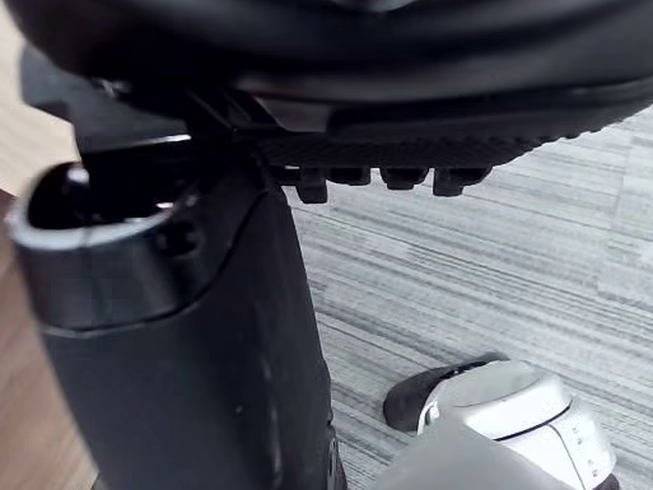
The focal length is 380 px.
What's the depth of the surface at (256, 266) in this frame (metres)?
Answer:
approximately 0.060 metres
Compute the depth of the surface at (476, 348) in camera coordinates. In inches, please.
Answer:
approximately 22.1 inches
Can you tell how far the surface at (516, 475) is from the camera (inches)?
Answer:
approximately 4.9 inches
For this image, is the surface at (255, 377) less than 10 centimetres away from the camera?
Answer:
yep
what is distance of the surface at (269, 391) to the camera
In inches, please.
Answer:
approximately 2.5 inches
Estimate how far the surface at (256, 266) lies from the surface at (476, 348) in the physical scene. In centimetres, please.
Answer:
approximately 57.6 centimetres
